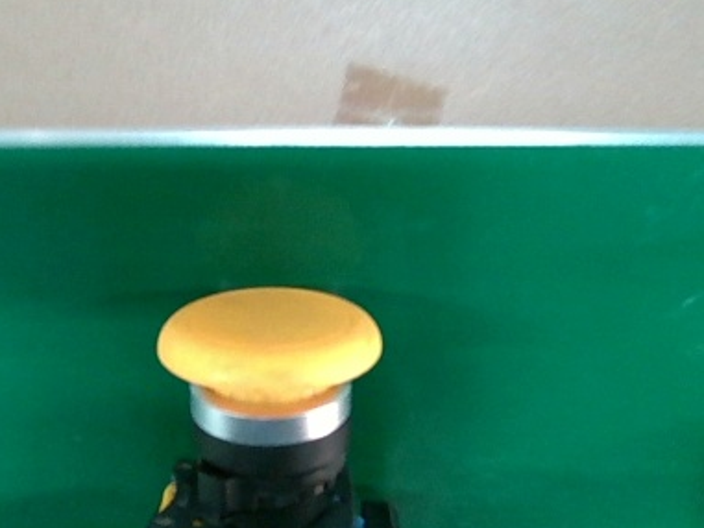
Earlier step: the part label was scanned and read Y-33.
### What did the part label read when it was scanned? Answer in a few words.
Y-33

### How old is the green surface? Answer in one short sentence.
I can't tell its age from the photo.

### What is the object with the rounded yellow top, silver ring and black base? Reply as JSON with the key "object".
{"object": "push button"}

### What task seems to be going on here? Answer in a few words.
Possibly handling or pressing a push button.

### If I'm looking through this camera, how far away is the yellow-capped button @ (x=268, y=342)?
Close to 12.4cm.

